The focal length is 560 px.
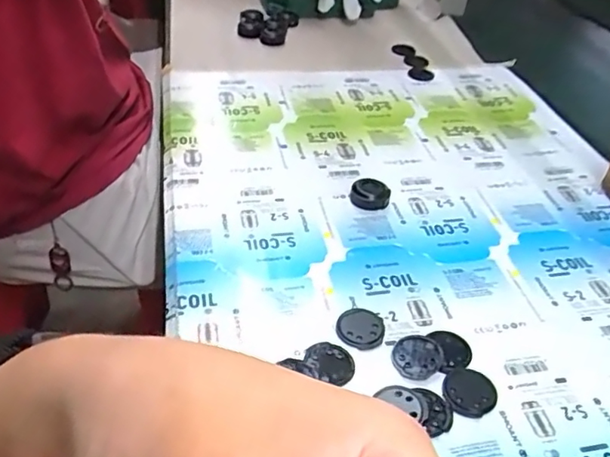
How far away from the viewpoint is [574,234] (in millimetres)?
431

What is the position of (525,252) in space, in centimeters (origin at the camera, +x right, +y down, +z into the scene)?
(16.2, 1.8, 41.5)

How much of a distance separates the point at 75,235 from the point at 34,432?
23.85 inches

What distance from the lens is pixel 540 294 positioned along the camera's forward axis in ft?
1.253

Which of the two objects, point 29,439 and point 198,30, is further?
point 198,30

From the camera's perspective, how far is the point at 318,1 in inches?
29.02

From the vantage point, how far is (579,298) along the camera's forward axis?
383mm

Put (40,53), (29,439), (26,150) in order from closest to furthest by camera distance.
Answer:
1. (29,439)
2. (40,53)
3. (26,150)

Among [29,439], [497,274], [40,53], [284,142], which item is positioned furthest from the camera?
[40,53]

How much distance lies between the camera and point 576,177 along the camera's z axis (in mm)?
494

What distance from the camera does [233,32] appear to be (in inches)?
27.31

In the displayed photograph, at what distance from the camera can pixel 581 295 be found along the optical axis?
0.386 meters

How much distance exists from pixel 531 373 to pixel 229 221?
23.1cm

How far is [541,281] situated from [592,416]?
0.105 metres

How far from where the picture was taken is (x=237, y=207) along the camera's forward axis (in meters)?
0.434

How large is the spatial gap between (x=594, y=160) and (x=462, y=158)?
4.72 inches

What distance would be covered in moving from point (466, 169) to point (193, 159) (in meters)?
0.237

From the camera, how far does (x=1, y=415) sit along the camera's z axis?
0.140 meters

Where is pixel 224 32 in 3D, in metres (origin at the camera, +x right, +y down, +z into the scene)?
(-0.099, -0.242, 0.695)

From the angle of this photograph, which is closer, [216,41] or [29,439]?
[29,439]

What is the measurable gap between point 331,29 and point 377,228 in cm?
42.8

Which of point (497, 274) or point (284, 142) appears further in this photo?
point (284, 142)

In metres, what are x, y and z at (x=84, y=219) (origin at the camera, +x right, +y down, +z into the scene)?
(-0.271, -0.012, 0.694)
